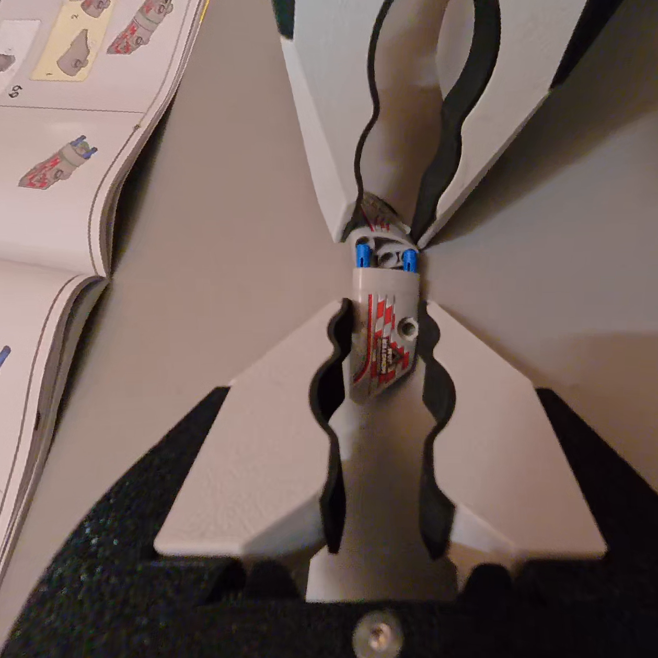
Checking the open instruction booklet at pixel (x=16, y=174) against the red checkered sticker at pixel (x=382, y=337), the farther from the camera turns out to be the open instruction booklet.
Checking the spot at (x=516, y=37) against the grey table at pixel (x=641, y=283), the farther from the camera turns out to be the grey table at pixel (x=641, y=283).
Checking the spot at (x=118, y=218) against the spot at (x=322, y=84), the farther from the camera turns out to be the spot at (x=118, y=218).
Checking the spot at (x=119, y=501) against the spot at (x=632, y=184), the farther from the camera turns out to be the spot at (x=632, y=184).
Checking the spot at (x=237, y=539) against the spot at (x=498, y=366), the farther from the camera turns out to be the spot at (x=498, y=366).
